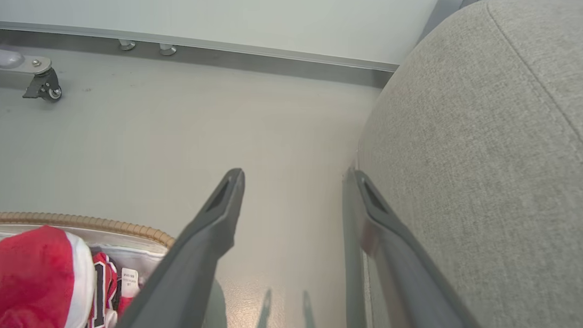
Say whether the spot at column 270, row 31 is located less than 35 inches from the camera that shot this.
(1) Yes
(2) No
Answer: (1)
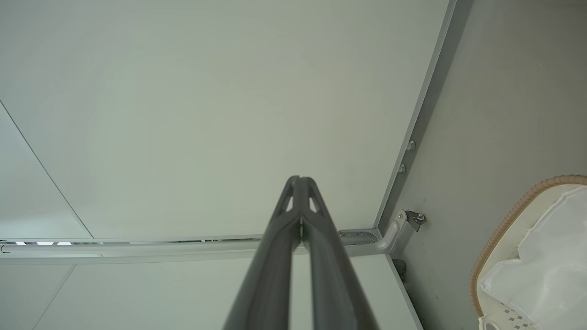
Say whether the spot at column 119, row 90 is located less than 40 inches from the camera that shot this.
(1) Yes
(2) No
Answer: (1)
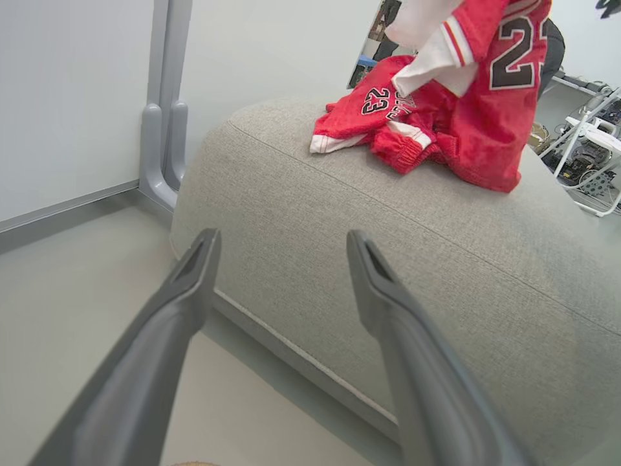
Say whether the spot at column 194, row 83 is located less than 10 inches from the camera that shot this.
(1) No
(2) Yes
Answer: (1)
